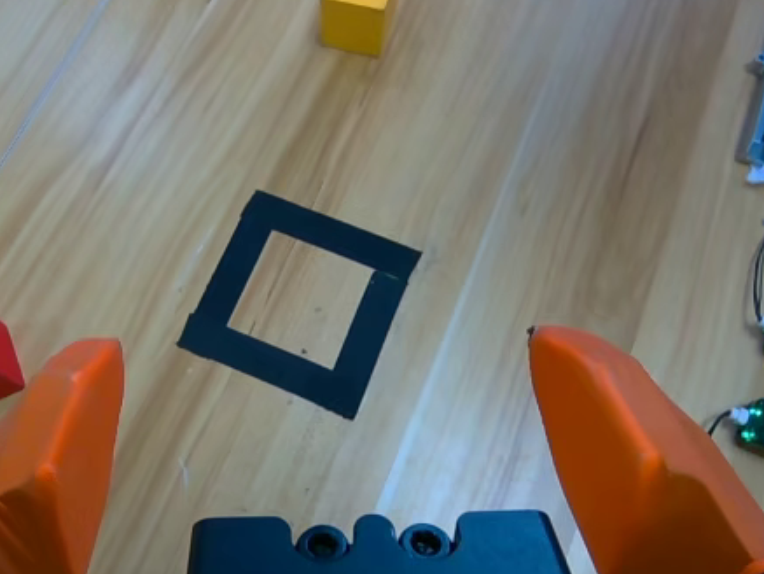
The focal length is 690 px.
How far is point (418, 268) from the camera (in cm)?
37.8
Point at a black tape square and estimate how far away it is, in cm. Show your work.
Position in the image: (334, 387)
Edge pixels: (216, 264), (386, 336)
Size in pixels = sqrt((386 - 216)^2 + (336 - 264)^2) = 185 px
Actual size ≈ 10.2 cm
Distance = focal length * actual size / size in pixels = 690 * 10.2 / 185 = 38.0 cm
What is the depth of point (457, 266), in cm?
37.7
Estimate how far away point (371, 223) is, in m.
0.39
